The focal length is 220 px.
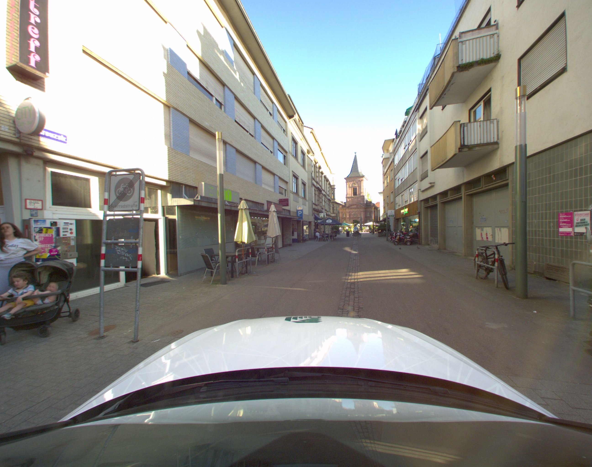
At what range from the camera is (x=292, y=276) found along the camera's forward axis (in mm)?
7400

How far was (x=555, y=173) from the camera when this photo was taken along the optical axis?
5.99 meters

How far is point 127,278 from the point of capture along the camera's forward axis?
6.68 metres

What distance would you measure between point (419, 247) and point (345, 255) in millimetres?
6845

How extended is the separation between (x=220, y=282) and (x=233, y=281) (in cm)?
35

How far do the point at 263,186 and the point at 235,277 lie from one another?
9.40m

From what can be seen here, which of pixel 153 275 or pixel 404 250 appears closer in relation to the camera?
pixel 153 275

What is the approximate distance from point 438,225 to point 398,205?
14.0m

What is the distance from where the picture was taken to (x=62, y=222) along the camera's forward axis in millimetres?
4649

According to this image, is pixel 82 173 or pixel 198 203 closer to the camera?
pixel 82 173

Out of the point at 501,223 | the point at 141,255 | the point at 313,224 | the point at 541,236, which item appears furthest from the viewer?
the point at 313,224

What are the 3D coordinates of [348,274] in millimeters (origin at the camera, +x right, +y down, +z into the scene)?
(1708, 1475, 7815)

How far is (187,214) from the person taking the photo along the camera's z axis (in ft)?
26.8

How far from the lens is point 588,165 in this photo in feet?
17.0

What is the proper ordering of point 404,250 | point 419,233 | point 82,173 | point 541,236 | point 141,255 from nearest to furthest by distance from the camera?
point 141,255, point 82,173, point 541,236, point 404,250, point 419,233

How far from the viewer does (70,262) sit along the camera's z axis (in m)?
3.90

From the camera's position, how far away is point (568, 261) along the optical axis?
3.67 m

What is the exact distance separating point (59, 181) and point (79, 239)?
4.63 ft

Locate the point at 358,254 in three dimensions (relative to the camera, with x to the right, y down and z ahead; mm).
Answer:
(3680, 1400, 14105)

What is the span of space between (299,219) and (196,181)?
50.6ft

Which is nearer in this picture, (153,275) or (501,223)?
(153,275)

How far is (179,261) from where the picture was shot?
7.69m

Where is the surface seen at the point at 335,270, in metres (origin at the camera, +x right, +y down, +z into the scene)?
(1.32, 1.43, 8.32)
